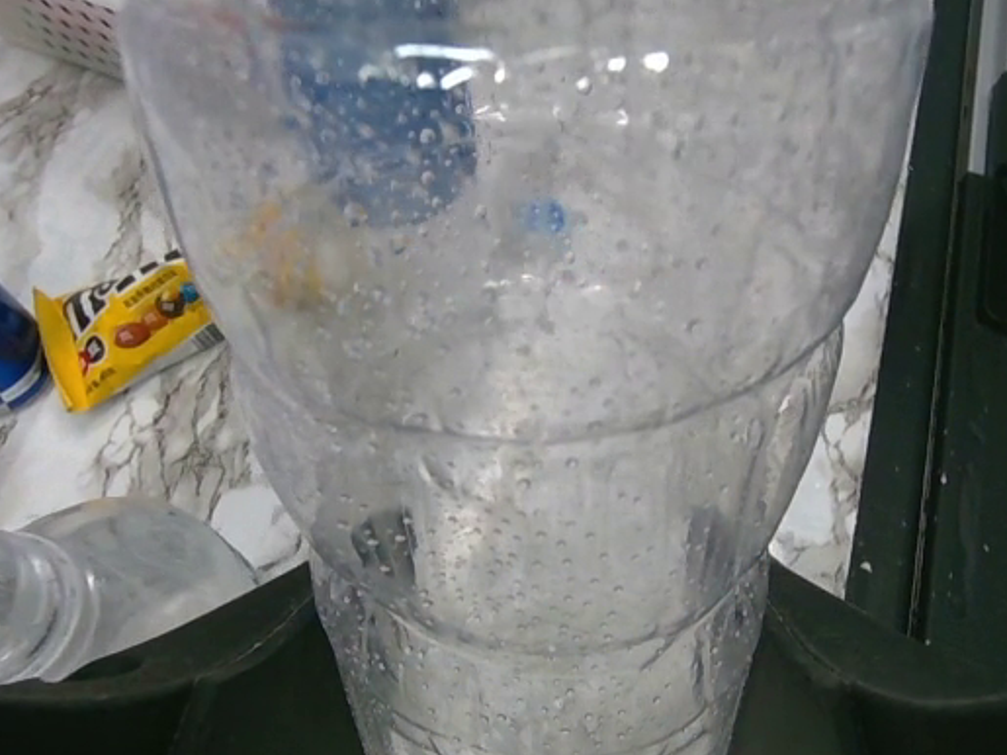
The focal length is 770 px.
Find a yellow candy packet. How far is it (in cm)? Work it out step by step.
Location: (116, 331)
Edges: (101, 284), (146, 375)
Size in pixels = sqrt((146 - 101)^2 + (375 - 284)^2) = 102 px
Real size ≈ 4.3 cm
Distance from the camera = focal length * real size / size in pixels = 770 * 4.3 / 102 = 32.5 cm
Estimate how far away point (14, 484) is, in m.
0.326
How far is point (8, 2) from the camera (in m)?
0.375
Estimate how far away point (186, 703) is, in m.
0.064
